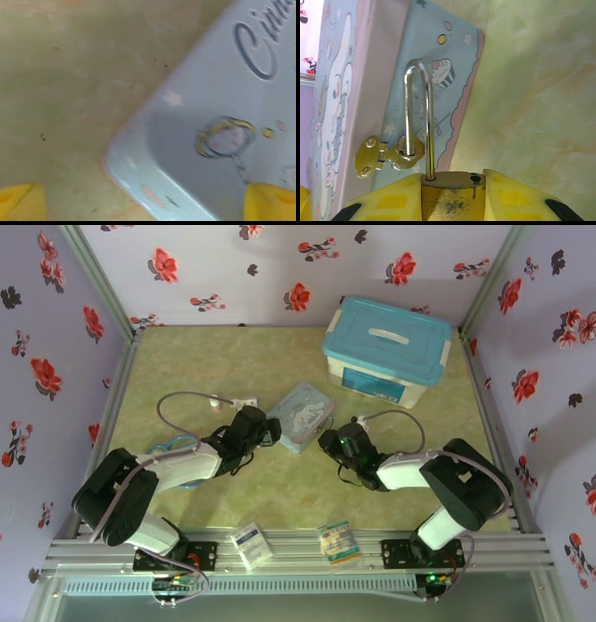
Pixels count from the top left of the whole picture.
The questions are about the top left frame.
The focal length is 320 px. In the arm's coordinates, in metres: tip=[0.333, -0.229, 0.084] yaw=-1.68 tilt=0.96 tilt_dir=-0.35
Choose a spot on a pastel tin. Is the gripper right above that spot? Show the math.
Pastel tin: at (287, 88)
Spot straight below the gripper: (143, 179)
Gap right in the image ≈ 0.054 m
Gap up in the image ≈ 0.034 m
Image right, in the arm's axes = (cos(yaw), sin(yaw)) = (cos(-1.68), sin(-1.68)) = (-0.109, -0.994)
Image up, in the arm's axes = (-sin(yaw), cos(yaw)) = (0.994, -0.109)
Move = gap right × image right + gap up × image up = 0.054 × (-0.109, -0.994) + 0.034 × (0.994, -0.109) = (0.028, -0.057) m
Target = tip + move = (0.333, -0.229) + (0.028, -0.057) = (0.361, -0.286) m
Length of the move = √(0.028² + (-0.057)²) = 0.064 m
Lined up (within 0.02 m)? 0.064 ≥ 0.02, so no
